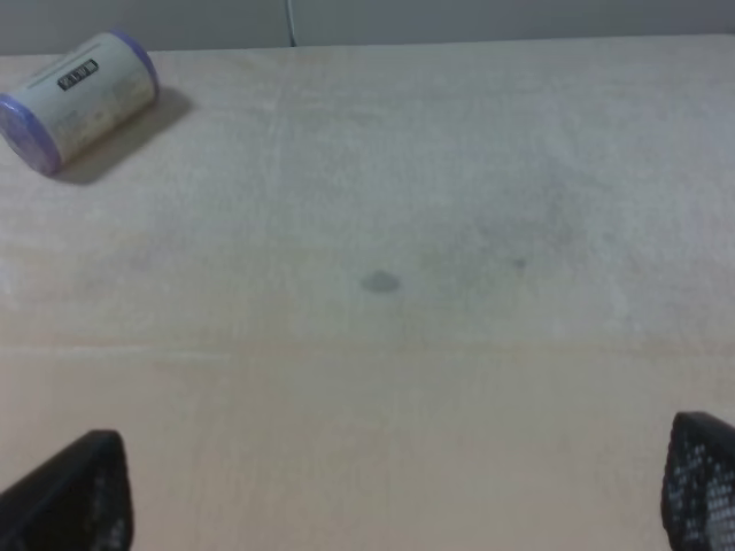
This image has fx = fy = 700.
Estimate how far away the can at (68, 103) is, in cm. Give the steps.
Real size ≈ 12.9 cm
Endpoints: (11, 145), (144, 50)
Size in the image = √((144 - 11)² + (145 - 50)²) = 163 px
Distance from the camera = focal length × real size / size in the image = 700 × 12.9 / 163 = 55.4 cm
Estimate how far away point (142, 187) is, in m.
0.54
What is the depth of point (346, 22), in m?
0.66
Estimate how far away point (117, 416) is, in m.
0.41
